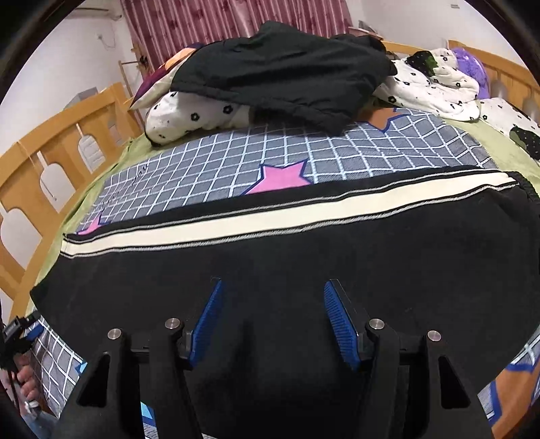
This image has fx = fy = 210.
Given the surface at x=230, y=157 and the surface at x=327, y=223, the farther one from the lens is the surface at x=230, y=157.
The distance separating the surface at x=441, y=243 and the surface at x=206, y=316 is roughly 20.4 cm.
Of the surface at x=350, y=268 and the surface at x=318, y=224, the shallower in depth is the surface at x=350, y=268.
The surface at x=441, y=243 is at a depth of 15.2 cm.
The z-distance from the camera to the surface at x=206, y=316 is 8.3 cm.
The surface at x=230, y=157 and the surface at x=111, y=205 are 34.9 cm apart.
